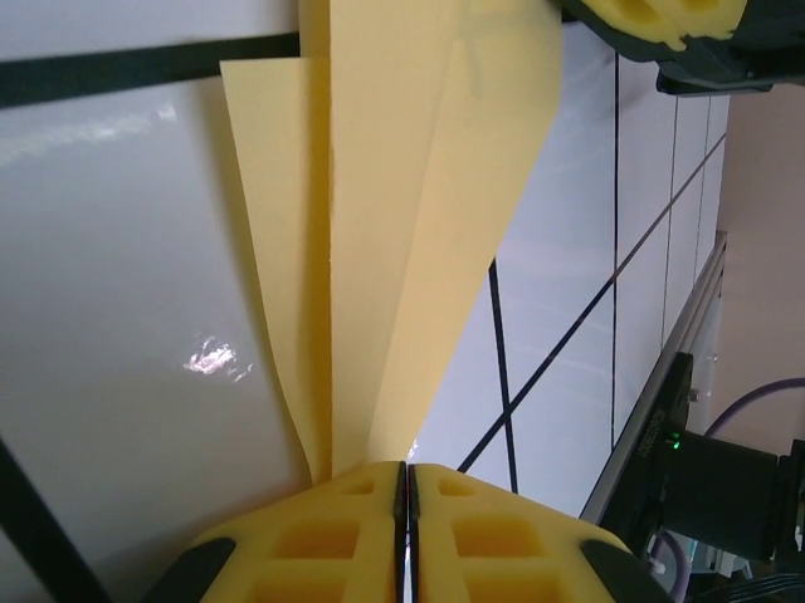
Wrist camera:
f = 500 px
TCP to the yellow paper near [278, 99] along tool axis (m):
0.006
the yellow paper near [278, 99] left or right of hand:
left
